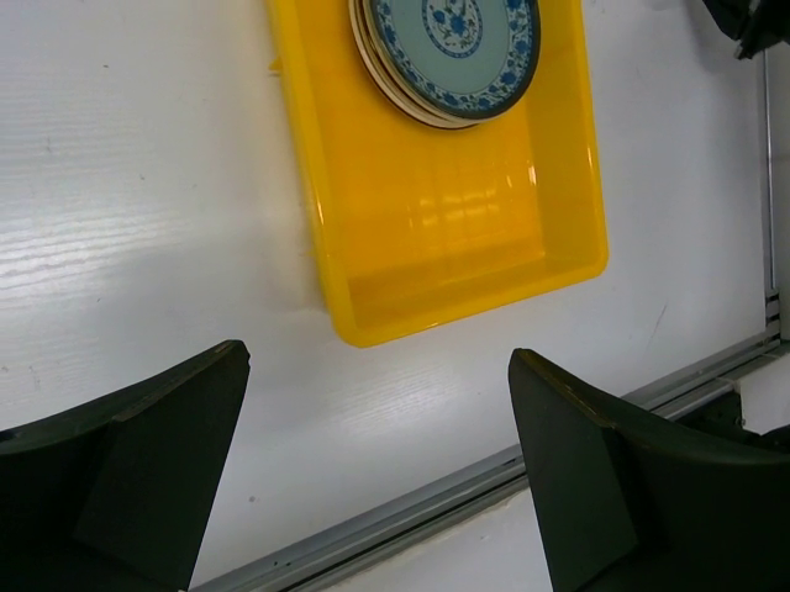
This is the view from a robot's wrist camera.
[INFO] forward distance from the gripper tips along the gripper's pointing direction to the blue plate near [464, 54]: 28.0 cm.
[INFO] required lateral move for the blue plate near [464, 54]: Right.
